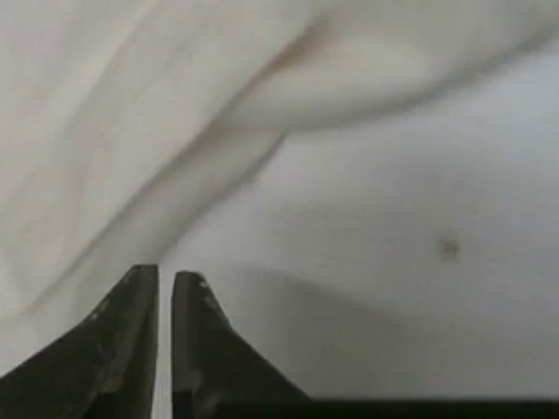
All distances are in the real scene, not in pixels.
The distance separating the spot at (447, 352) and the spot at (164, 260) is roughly 86 millimeters.
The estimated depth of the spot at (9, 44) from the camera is 219 millimeters.
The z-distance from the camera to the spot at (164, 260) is 216 millimeters.
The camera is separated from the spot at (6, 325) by 227 millimeters.
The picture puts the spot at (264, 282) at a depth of 210 millimeters.
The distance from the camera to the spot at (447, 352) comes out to 201 millimeters.
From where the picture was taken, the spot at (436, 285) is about 199 millimeters away.
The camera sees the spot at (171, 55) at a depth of 200 millimeters.
